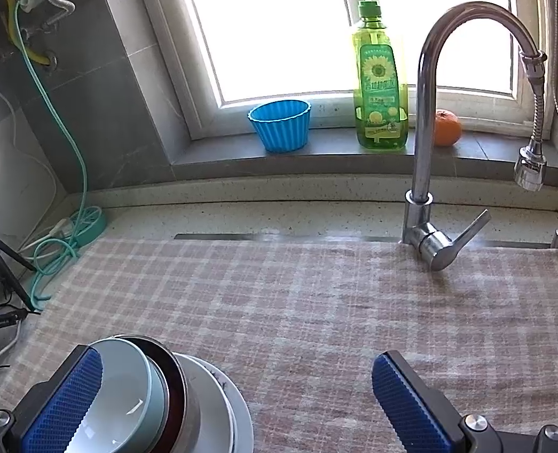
Q: What distance is pixel x=8, y=432 from the camera at?
A: 5.0 centimeters
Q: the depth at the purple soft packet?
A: No purple soft packet visible
Q: What's the camera depth reading for pixel x=402, y=336?
A: 32.5 centimeters
Q: For my depth test, please say which of pixel x=333, y=356 and the plates located at x=228, y=448 is the farther object.
A: Pixel x=333, y=356
Q: Is an orange visible?
A: Yes
